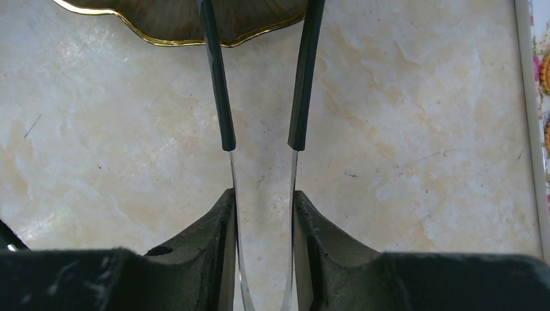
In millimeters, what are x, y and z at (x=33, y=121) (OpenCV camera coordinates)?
(-162, -24, 186)

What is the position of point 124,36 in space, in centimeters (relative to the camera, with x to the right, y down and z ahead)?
(-9.9, -7.9, 18.2)

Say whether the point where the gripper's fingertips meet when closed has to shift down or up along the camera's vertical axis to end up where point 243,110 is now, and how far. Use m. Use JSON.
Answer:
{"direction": "up", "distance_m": 0.054}

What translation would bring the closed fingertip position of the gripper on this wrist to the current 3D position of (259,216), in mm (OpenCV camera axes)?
(-8, 25, 66)

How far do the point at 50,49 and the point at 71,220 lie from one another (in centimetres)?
11.7

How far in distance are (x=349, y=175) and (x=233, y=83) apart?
110mm

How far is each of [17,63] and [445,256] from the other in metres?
0.25

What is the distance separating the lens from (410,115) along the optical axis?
213 mm

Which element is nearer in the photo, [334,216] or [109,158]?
[109,158]

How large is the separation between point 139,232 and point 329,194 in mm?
145

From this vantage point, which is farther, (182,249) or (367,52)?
(367,52)

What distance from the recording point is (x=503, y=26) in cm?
20.8

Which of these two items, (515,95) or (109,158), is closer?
(109,158)

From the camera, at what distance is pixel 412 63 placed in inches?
8.09

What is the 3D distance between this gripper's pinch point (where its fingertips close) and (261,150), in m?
0.06

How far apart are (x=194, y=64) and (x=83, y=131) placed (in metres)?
0.09

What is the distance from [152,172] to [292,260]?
0.416 ft

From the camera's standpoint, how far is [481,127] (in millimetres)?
221

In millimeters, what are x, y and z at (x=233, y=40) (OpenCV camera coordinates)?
(-23, -64, 154)

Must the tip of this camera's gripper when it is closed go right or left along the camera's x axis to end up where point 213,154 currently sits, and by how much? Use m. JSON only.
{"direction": "left", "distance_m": 0.040}

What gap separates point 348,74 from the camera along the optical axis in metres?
0.20

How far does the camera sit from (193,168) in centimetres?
20.3

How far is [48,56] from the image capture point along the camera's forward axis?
18.0 cm

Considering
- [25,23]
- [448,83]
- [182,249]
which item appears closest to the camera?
[182,249]

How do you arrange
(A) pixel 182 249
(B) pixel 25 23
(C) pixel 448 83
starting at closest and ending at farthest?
1. (A) pixel 182 249
2. (B) pixel 25 23
3. (C) pixel 448 83

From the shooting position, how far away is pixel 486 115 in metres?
0.22

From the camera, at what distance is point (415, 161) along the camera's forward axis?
220 millimetres
